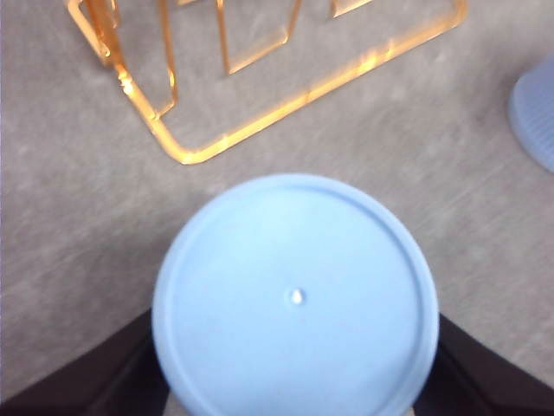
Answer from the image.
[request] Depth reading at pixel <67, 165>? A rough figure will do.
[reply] around 198 millimeters
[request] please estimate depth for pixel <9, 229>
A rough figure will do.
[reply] around 184 millimeters
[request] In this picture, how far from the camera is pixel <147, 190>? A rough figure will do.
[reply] around 200 millimeters
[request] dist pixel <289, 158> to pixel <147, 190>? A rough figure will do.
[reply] around 77 millimeters
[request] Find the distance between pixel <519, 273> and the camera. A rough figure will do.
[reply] around 214 millimeters
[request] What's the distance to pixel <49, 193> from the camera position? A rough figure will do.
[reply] around 192 millimeters
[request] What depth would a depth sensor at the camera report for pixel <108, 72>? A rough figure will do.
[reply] around 220 millimeters
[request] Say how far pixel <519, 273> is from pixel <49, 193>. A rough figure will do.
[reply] around 246 millimeters
